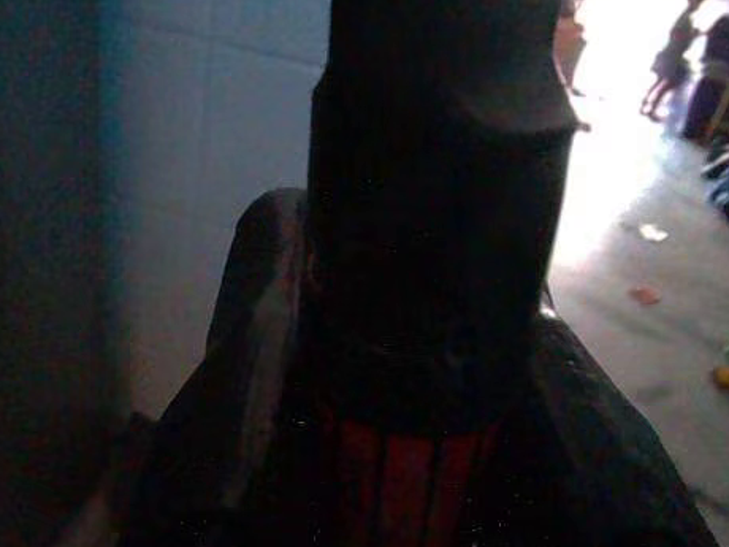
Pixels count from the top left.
> Between the spot at pixel (181,156) and the spot at pixel (179,232), what's the distance (centimetres)? Return JSON.
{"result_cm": 9.9}
> Is the spot at pixel (179,232) nearer the camera than the spot at pixel (507,476), or is it the reverse? Return JSON.
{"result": "spot at pixel (507,476)"}
> Determine whether the spot at pixel (333,308) is located at a distance greater than 11 cm from the camera. Return JSON.
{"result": false}
> Is the spot at pixel (140,317) nearer the camera than the spot at pixel (371,490), or is it the reverse? Return JSON.
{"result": "spot at pixel (371,490)"}
> Camera-to-spot at pixel (423,459) range (centimetres)? Return JSON.
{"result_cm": 6.4}
